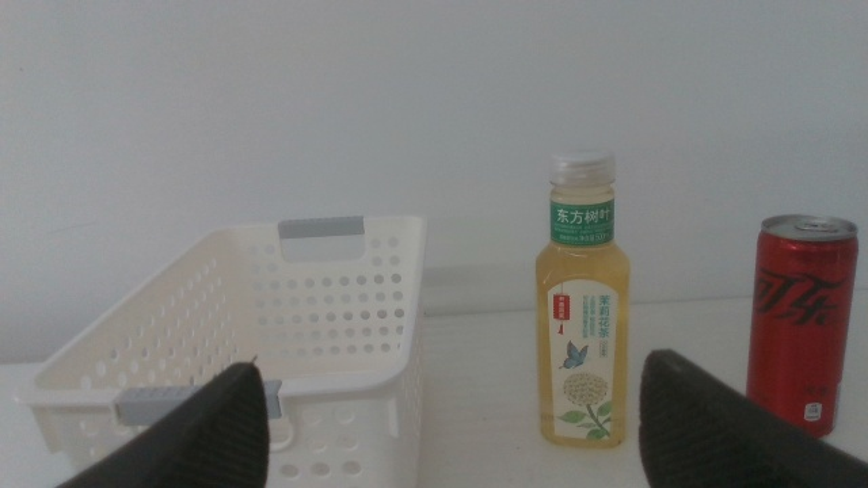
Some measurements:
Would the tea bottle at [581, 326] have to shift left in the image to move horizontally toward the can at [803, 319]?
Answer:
no
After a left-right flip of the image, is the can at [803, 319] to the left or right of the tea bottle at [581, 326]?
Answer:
left
